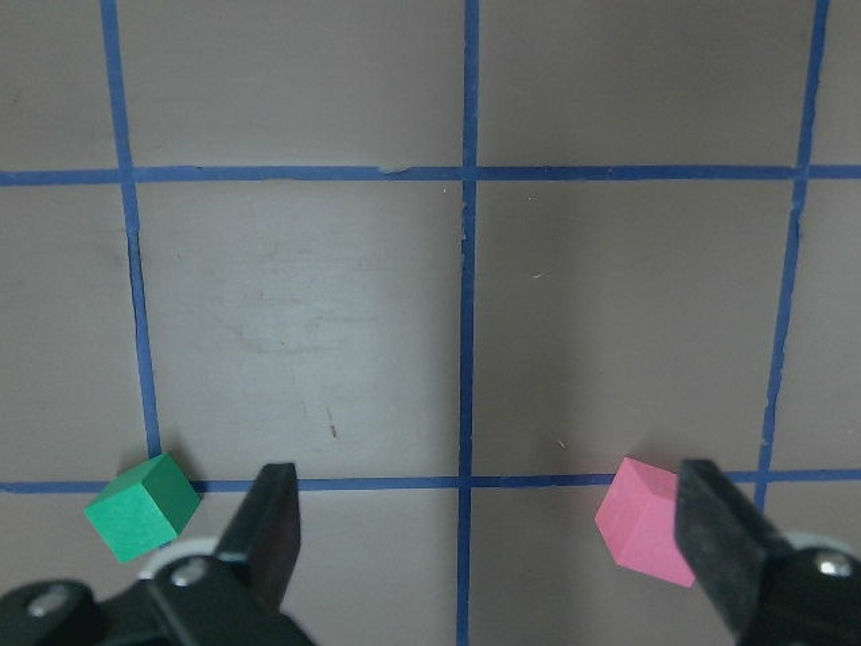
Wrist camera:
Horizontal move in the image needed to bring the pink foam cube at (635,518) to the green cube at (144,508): left.
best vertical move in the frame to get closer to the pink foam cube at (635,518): down
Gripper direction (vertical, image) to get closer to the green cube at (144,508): down.
